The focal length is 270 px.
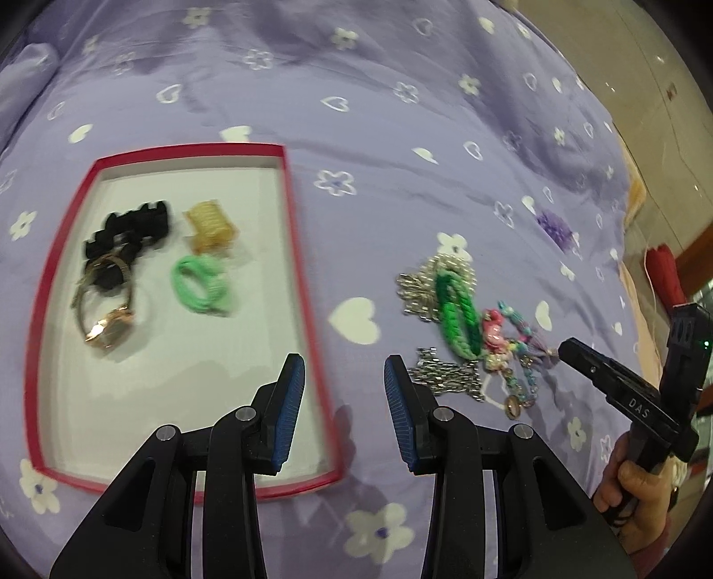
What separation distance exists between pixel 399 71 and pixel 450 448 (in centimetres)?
50.9

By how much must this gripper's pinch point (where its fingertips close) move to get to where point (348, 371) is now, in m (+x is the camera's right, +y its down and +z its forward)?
(0.003, 0.018, 0.048)

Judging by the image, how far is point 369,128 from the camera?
1.040 feet

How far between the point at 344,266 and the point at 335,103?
0.258m

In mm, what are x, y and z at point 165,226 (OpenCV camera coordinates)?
(-143, -54, 182)

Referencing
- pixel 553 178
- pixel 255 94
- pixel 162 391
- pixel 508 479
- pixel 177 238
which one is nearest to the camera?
pixel 508 479

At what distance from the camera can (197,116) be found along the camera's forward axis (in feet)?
0.844

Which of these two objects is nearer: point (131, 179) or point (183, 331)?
point (183, 331)

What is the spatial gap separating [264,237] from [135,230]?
0.361 ft

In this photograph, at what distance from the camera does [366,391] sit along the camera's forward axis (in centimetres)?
17.4

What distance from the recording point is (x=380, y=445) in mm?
158

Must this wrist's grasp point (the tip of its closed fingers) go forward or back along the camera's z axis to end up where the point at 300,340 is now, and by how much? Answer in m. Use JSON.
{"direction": "forward", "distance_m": 0.053}

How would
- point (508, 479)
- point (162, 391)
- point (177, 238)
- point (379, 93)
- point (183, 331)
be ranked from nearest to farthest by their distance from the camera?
point (508, 479)
point (162, 391)
point (183, 331)
point (177, 238)
point (379, 93)

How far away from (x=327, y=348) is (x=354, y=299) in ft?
0.152

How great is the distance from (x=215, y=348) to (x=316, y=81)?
0.385 meters

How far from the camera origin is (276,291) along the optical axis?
19.7 cm

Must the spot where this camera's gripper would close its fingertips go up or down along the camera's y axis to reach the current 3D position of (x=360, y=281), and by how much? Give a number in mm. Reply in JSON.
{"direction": "up", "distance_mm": 44}

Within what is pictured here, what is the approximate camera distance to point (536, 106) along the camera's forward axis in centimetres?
35.7

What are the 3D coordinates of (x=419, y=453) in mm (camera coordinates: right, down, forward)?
(21, 45, 66)

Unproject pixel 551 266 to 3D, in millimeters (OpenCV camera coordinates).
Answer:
(305, -39, 318)

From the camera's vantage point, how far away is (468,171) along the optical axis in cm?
35.1

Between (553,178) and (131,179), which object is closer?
(131,179)

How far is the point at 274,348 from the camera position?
17.6cm

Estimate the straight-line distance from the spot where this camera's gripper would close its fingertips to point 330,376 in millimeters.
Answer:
48

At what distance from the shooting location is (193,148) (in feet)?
0.706

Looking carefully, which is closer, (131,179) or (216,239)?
(216,239)

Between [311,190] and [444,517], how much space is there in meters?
0.270
